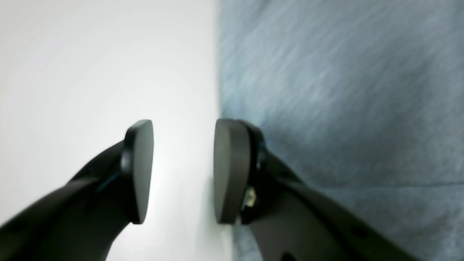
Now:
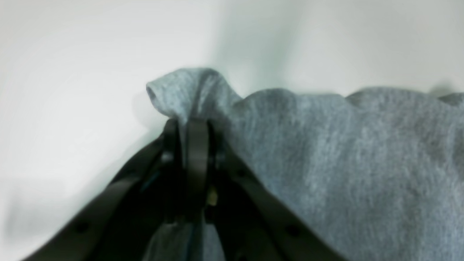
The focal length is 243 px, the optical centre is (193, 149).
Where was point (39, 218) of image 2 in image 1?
[189, 28]
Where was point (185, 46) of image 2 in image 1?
out of view
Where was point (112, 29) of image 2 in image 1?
out of view
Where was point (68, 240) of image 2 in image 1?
on the gripper
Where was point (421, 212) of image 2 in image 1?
out of view
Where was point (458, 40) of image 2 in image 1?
out of view
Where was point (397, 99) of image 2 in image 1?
out of view
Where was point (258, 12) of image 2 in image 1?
out of view
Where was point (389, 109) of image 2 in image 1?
out of view
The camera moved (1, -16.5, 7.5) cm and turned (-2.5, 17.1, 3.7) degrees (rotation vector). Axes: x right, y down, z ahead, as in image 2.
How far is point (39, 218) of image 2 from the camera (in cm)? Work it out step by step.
Match in image 1: (189, 28)
Lens distortion: small
With the camera's turn undone = (189, 28) rotated by (2.5, -17.1, -3.7) degrees = (104, 10)
Shift in y = 10 - 218 = -208 px
Pixels from centre = 10 - 149 = -139 px
Depth = (focal length · move down - pixels from centre · move ahead) / shift = (243 · (-16.5) - (-139) · 7.5) / (-208) = (-4009.5 - (-1042.5)) / (-208) = -2967 / (-208) = 14.3 cm
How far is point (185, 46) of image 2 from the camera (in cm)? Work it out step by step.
Match in image 1: out of view, so can't triangulate
Depth ≈ 15.1 cm
